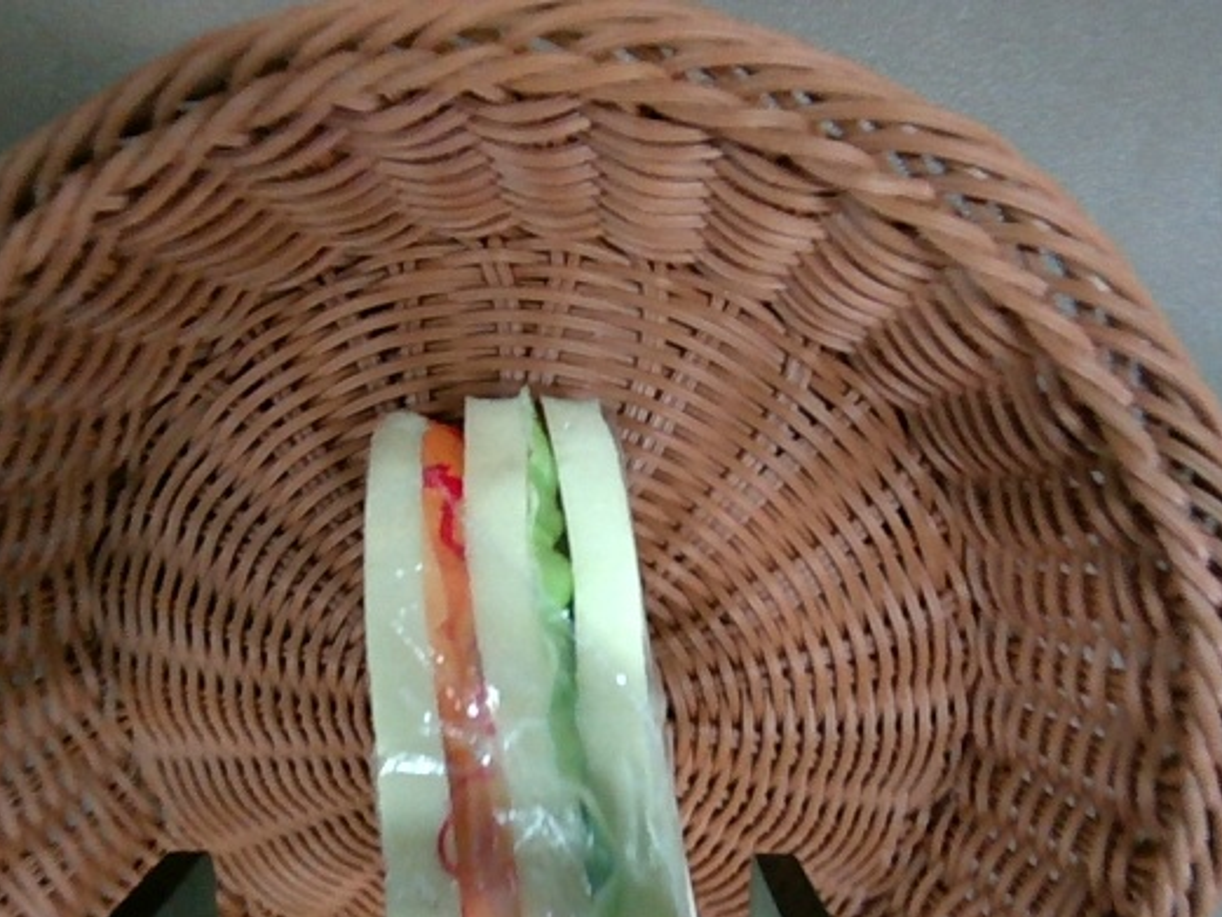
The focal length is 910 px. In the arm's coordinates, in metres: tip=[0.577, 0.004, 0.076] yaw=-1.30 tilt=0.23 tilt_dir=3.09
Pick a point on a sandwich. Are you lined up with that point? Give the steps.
Sandwich: at (514, 796)
Where the gripper would land: (490, 866)
Error right in the picture: about 0.005 m
Error up in the picture: about 0.019 m
Picture right, in the arm's axes = (cos(yaw), sin(yaw)) = (cos(-1.30), sin(-1.30)) = (0.267, -0.964)
Picture up, in the arm's axes = (-sin(yaw), cos(yaw)) = (0.964, 0.267)
Move = error right * picture right + error up * picture up = 0.005 * (0.267, -0.964) + 0.019 * (0.964, 0.267) = (0.020, 0.000) m
Goal = tip + move = (0.577, 0.004) + (0.020, 0.000) = (0.597, 0.004) m
Distance to move = sqrt(0.020^2 + 0.000^2) = 0.02000 m
Lined up (within 0.02 m)? 0.02000 >= 0.02, so no
